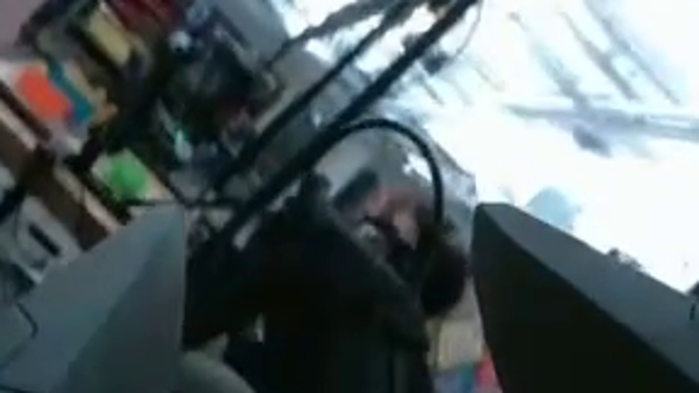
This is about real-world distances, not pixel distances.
If I drew a straight line from the spot at pixel [64, 81] to the spot at pixel [47, 78], how long would it be? About 0.14 metres.
If I drew a straight line from the spot at pixel [544, 158] to the spot at pixel [554, 243], how long would it be? About 4.94 metres.
If I drew a straight line from the spot at pixel [663, 81] to the spot at pixel [74, 365], how long would it be? About 4.54 metres.
At what distance from the camera does the spot at pixel [1, 200] appear? About 3.01 metres.
Which is closer to where the photo was taken from, the spot at pixel [554, 243] or the spot at pixel [64, 81]? The spot at pixel [554, 243].
For this image, determine the depth of the spot at pixel [663, 81]. About 4.24 metres.
Check whether the distance from the camera to the spot at pixel [74, 365] exceeds 0.03 metres. Yep.
